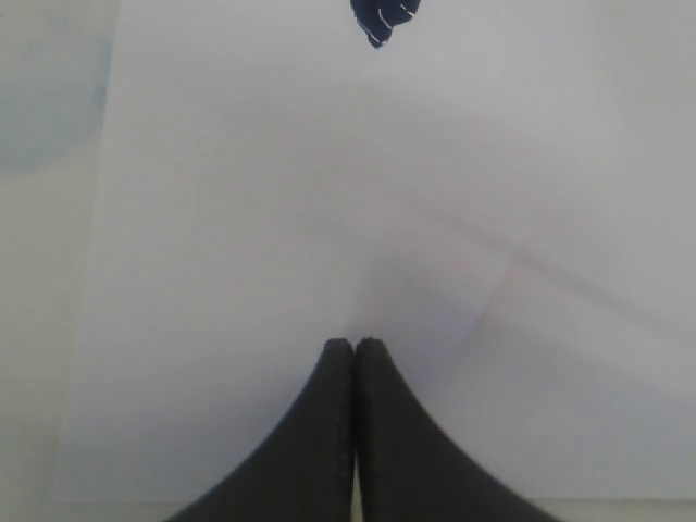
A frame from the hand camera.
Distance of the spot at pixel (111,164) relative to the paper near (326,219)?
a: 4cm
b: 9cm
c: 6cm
c
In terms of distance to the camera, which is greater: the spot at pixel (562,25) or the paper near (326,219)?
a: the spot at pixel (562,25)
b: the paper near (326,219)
a
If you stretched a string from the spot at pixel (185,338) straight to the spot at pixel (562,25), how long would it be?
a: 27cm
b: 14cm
b
